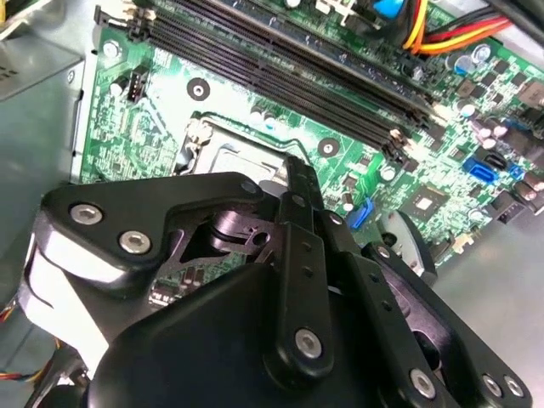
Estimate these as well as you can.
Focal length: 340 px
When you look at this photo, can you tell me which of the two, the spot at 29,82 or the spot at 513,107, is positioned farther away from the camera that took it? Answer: The spot at 513,107.
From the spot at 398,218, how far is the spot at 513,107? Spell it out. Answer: Eight centimetres.
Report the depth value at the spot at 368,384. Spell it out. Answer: Seven centimetres.
